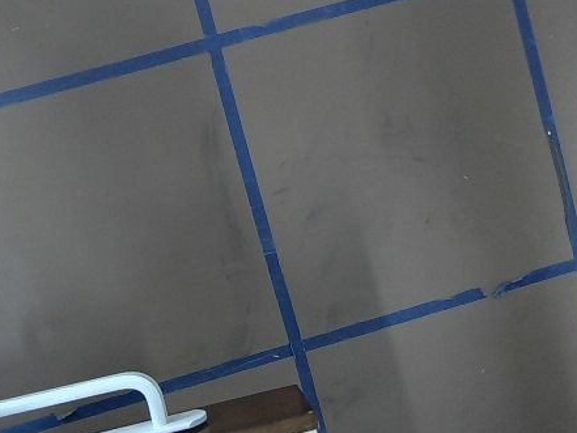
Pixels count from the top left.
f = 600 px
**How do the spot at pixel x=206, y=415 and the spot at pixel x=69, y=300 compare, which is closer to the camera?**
the spot at pixel x=206, y=415

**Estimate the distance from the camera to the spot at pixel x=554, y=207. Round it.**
49 centimeters

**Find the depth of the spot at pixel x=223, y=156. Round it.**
45 centimeters

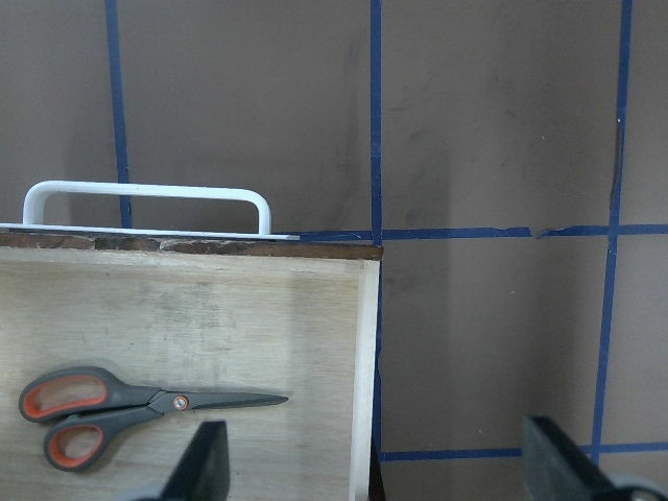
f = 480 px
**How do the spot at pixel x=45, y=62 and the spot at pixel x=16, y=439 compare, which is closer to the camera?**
the spot at pixel x=16, y=439

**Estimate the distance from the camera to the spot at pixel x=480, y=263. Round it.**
48 centimeters

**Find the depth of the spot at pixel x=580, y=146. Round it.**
47 centimeters

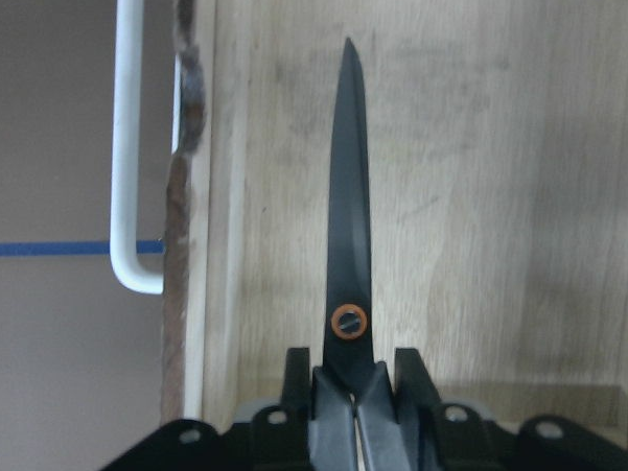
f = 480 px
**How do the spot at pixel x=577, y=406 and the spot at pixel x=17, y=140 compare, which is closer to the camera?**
the spot at pixel x=577, y=406

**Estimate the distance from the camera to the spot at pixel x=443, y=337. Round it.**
26 centimeters

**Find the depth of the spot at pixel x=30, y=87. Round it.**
36 centimeters

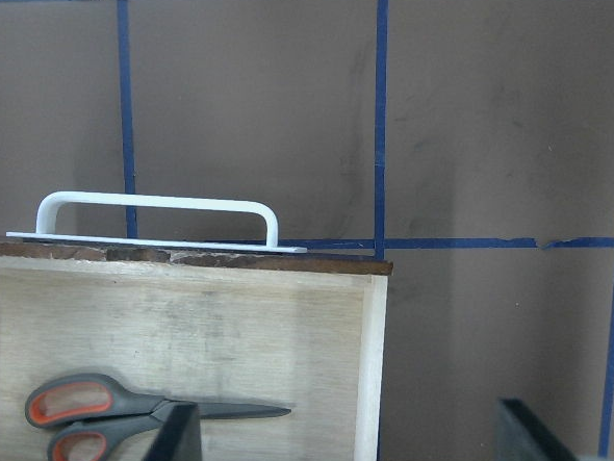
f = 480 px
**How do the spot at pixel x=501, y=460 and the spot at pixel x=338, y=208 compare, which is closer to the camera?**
the spot at pixel x=501, y=460

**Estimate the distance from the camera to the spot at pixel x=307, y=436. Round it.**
37 centimeters

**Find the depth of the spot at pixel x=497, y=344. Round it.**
48 centimeters

